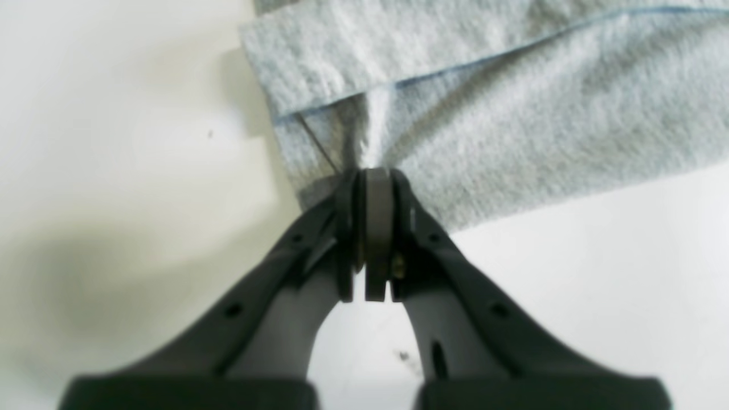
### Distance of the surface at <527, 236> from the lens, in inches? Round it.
around 5 inches

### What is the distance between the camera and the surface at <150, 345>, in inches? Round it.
around 5 inches

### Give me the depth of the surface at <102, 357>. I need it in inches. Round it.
around 6 inches

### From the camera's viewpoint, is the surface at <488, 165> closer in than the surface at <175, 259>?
yes

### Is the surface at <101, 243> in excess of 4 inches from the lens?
yes

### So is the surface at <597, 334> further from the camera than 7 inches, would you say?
no

